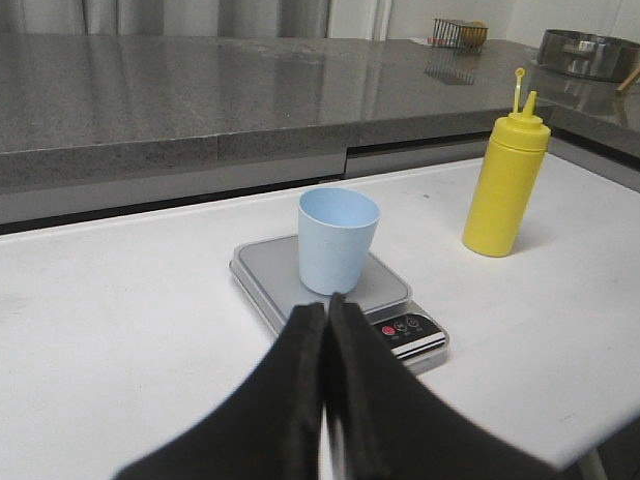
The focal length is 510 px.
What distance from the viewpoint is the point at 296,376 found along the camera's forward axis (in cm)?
8.7

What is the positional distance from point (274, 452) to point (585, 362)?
1.656ft

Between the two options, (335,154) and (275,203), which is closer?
(275,203)

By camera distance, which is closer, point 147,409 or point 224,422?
point 224,422

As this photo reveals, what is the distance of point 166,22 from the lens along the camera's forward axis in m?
1.184

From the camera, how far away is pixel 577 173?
0.935 metres

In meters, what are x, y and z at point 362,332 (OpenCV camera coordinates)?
(0.009, 0.019, 0.108)

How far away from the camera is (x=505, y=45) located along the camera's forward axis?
1595mm

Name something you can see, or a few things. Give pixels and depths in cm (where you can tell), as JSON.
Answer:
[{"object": "wire basket", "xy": [458, 33]}, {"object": "bottle", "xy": [505, 181], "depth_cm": 58.2}, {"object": "metal bowl", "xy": [593, 53], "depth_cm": 122.1}, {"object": "scale", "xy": [267, 272], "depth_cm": 49.6}]

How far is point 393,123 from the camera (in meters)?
0.779

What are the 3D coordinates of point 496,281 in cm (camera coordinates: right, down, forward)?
(20.4, 4.8, 59.0)

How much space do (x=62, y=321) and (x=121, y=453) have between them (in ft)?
0.514

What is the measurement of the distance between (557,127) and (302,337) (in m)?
1.052

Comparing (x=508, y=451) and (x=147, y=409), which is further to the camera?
(x=147, y=409)

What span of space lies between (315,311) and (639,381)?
0.476 meters

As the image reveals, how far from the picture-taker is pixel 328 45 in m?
1.269

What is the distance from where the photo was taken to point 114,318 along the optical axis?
0.472 m

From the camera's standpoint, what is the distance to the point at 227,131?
640mm
